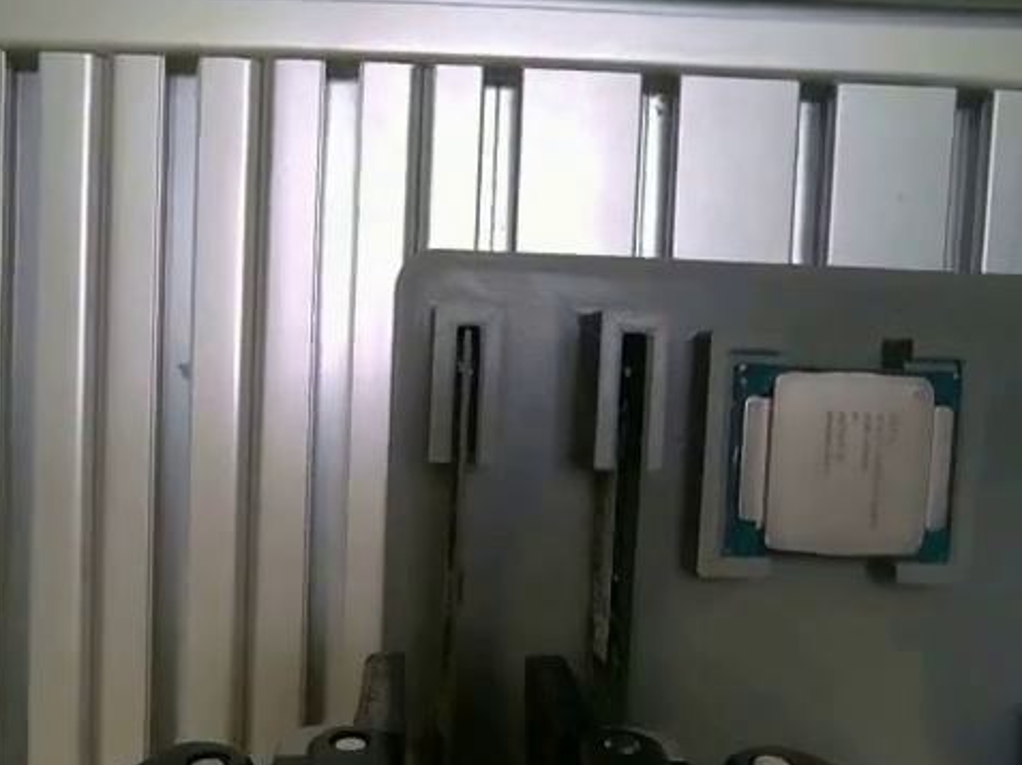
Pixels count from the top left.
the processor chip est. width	2.0 in
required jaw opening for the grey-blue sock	grey-blue sock not visible
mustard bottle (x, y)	not in frame
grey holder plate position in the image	x=532, y=431
